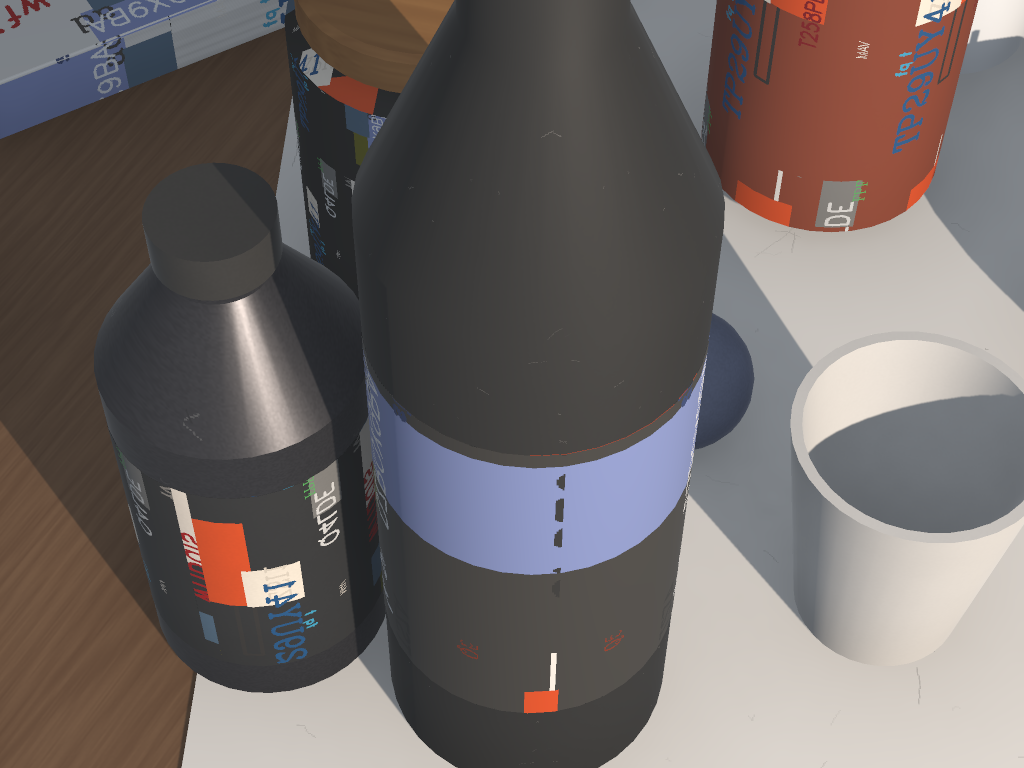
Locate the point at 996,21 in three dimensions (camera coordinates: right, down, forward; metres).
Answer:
(0.167, -0.125, 0.674)

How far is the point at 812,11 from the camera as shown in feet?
1.860

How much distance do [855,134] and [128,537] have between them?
251 millimetres

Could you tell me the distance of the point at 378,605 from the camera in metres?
0.541

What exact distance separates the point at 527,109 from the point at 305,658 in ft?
0.730

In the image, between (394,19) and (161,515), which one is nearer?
(161,515)

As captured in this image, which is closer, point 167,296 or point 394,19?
point 167,296

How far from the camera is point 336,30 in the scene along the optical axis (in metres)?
0.523

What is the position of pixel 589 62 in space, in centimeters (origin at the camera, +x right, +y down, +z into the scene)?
(1.4, -5.7, 34.9)

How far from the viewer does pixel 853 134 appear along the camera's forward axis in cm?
60.1

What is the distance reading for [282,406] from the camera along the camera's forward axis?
1.476ft

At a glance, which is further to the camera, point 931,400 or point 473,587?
point 931,400

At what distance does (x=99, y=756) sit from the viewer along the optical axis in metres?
0.526

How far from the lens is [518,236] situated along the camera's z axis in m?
0.363

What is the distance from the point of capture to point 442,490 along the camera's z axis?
422 mm

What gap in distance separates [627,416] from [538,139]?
7.1 centimetres

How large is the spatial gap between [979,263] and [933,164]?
0.036m
